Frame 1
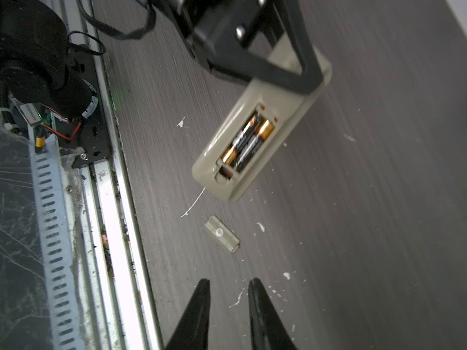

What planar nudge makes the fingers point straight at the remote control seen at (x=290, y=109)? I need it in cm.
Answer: 4.8 centimeters to the right, 6.1 centimeters up
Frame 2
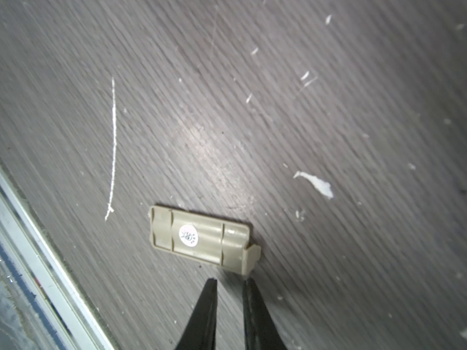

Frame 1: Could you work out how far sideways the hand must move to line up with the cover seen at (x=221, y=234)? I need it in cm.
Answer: 1.1 centimeters to the left
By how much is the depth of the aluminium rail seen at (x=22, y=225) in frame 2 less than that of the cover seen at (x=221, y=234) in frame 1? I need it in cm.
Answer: 13.9 centimeters
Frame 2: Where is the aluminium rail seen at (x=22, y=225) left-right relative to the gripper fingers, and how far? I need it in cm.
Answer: 17.0 centimeters to the left
